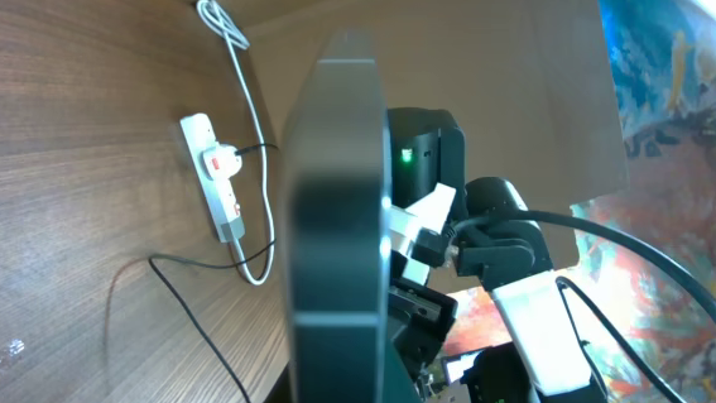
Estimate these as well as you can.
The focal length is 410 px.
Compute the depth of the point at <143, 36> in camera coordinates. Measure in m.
0.571 m
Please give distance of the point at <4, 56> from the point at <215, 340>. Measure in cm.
40.2 cm
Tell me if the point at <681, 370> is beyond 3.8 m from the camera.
nope
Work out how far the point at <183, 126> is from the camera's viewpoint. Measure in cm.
61.1 cm
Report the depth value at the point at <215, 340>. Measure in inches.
22.1 in
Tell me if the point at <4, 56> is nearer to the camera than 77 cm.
yep
